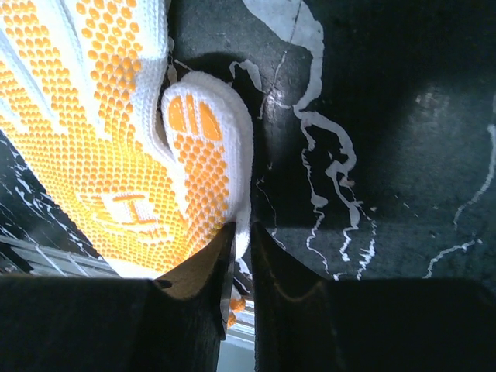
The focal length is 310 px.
> How far forward of the tool tip is the yellow-dotted glove at (149, 184), along the tool axis? I need it in cm. No need to be exact. Write numbers in words.
One centimetre
> left or right for the yellow-dotted glove at (149, 184)
Left
